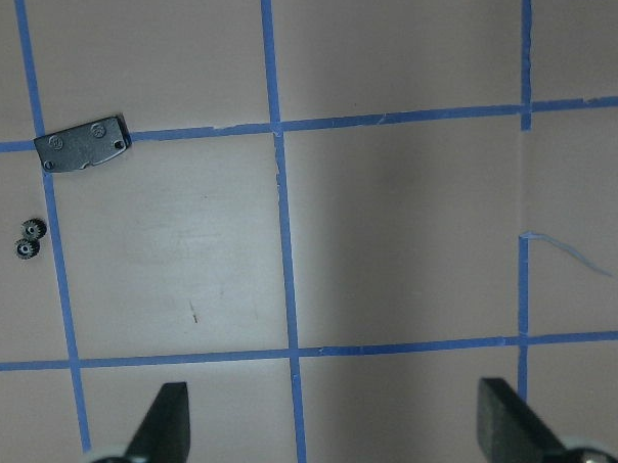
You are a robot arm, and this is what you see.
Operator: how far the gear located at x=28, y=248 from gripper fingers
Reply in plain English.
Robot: The distance separating the gear located at x=28, y=248 from the fingertips is 44.0 cm.
